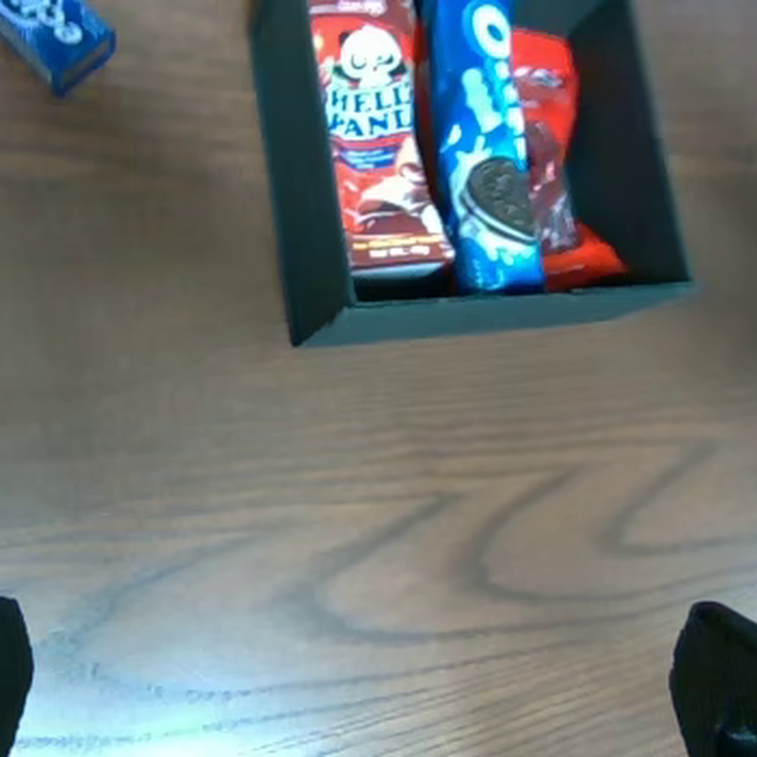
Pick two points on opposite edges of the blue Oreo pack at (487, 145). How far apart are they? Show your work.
Real span ≈ 4.2 cm
Edge pixels: (438, 152), (524, 141)
Span in the image = √((524 − 438)² + (152 − 141)²) = 87 px
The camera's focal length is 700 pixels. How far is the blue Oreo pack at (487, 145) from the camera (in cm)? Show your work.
Depth = focal length × real span / span in the image = 700 × 4.2 / 87 = 33.8 cm
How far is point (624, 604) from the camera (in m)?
0.41
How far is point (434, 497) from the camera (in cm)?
38.2
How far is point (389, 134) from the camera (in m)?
0.34
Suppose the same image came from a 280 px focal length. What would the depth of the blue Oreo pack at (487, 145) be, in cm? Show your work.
Depth = focal length × real span / span in the image = 280 × 4.2 / 87 = 13.5 cm
